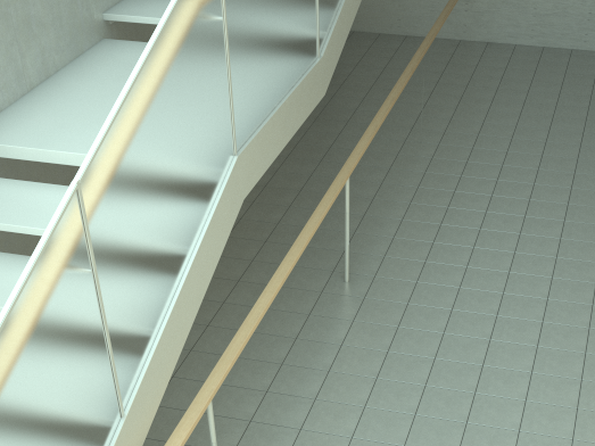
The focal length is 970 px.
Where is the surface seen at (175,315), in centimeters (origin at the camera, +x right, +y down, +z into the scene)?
(-56, 42, 455)

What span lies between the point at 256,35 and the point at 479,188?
391cm

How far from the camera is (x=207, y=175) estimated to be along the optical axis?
15.9 ft

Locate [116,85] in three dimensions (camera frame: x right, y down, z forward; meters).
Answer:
(-1.07, -0.76, 6.34)

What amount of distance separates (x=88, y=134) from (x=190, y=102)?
4.11ft

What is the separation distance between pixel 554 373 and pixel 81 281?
11.9ft

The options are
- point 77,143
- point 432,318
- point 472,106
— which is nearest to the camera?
point 77,143

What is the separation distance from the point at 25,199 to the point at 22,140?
0.43m

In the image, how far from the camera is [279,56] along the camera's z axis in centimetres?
576

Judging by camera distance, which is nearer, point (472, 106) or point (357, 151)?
point (357, 151)

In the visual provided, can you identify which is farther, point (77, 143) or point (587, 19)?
point (587, 19)

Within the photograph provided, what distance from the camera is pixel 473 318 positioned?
6.91m

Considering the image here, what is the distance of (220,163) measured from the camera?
5.01 m

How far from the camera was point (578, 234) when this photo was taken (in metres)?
8.00

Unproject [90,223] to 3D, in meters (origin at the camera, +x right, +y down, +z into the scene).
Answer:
(-0.76, 0.01, 3.76)

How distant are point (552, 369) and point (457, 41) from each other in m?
6.74

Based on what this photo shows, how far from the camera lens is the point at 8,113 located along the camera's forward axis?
5.97 meters

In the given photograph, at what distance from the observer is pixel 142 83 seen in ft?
13.6

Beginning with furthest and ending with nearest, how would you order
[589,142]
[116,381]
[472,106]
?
[472,106], [589,142], [116,381]

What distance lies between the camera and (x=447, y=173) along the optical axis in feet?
29.8

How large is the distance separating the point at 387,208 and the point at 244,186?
10.9ft

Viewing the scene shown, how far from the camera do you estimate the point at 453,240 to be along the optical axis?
313 inches

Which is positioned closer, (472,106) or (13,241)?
(13,241)
